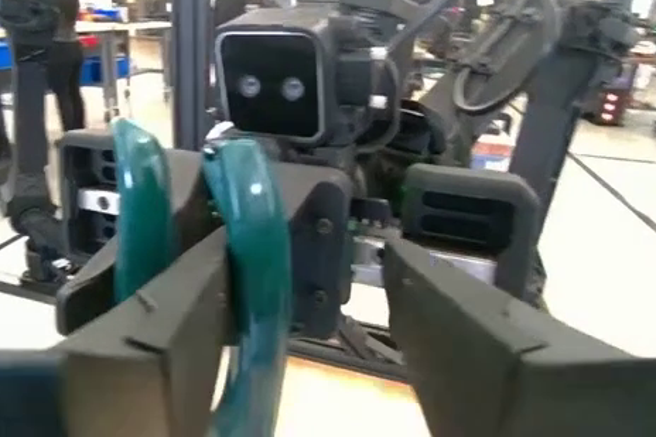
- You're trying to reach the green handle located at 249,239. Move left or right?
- Left
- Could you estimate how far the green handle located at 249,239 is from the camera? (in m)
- Approximately 0.099 meters
